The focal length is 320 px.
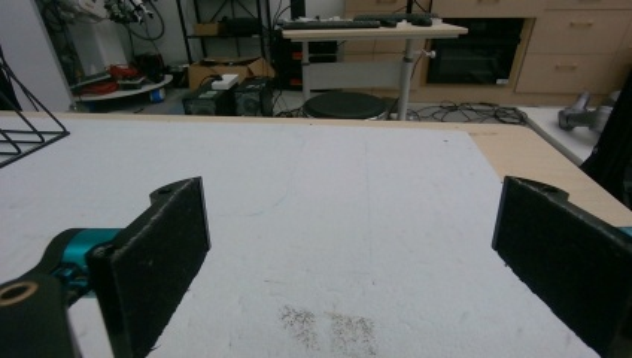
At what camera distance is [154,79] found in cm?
278.7

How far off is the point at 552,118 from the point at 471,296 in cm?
263.2

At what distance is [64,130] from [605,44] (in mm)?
3006

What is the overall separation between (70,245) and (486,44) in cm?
286.7

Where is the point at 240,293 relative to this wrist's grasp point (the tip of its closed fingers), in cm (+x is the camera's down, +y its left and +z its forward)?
(6.0, 5.4, 8.1)

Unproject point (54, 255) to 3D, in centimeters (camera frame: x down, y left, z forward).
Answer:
(1.6, 5.4, 6.6)

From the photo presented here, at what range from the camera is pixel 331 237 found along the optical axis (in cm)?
23.6

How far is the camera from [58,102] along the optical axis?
6.558 feet

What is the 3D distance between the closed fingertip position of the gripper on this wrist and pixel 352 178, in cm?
20.0

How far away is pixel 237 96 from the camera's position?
1.74 m

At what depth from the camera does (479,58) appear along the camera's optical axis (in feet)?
8.09

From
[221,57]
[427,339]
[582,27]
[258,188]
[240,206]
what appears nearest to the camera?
[427,339]

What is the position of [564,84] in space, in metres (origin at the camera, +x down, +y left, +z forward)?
(-0.694, -1.819, 2.346)

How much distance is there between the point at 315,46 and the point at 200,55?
4.134 ft

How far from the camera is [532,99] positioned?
7.974ft

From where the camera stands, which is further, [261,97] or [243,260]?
[261,97]

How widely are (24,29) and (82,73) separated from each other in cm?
83.3

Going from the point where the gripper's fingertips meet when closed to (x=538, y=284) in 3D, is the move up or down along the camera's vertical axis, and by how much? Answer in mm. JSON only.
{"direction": "down", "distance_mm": 19}

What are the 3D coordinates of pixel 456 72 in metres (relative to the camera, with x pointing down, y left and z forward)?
(-0.843, -1.115, 2.542)

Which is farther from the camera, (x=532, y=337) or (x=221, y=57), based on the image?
(x=221, y=57)

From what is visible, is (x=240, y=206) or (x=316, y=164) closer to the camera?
(x=240, y=206)

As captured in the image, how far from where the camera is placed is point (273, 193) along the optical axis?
289 mm

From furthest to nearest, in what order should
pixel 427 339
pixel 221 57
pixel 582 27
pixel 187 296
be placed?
pixel 221 57, pixel 582 27, pixel 187 296, pixel 427 339

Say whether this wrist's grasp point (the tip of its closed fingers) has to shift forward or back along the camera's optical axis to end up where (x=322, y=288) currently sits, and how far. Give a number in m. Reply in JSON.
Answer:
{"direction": "forward", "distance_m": 0.083}

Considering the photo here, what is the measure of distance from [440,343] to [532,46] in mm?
2754

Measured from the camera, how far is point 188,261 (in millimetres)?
83

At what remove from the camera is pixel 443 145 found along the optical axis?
1.222ft
